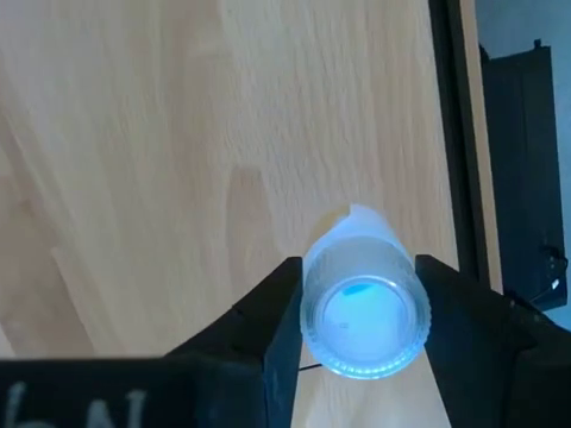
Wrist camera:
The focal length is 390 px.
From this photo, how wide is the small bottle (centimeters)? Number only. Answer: 3.0
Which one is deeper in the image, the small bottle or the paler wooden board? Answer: paler wooden board
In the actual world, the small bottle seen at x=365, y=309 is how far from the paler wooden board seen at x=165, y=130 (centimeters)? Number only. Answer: 13.3
